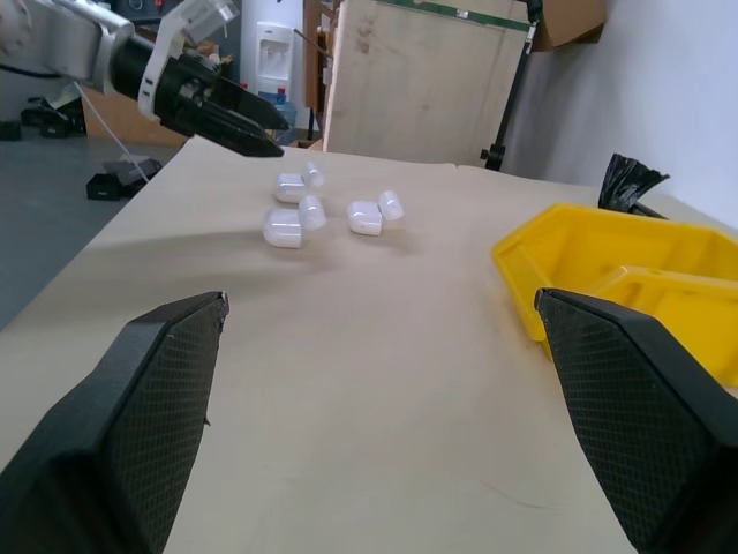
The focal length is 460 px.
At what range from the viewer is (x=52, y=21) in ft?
1.04

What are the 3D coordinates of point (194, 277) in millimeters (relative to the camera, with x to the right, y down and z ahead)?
(-121, 2, 325)

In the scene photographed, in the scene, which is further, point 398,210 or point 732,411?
point 398,210

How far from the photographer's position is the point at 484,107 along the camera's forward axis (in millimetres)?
1014

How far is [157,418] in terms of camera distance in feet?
0.22

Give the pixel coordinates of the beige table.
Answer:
(381,347)

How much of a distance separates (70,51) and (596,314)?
1.285ft

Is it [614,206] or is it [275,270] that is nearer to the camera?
[275,270]

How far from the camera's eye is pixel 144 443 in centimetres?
6.4

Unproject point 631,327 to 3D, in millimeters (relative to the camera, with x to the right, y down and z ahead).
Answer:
(44, 9, 74)

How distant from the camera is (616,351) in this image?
0.07 meters

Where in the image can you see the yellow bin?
[600,278]

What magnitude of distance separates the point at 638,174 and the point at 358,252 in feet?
1.52

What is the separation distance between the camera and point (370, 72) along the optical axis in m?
0.97

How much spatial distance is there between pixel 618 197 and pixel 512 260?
375 mm

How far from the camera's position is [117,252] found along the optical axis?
1.098ft

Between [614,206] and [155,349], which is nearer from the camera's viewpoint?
[155,349]

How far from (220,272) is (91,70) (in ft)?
0.60

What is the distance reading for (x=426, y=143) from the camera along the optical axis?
3.440 ft
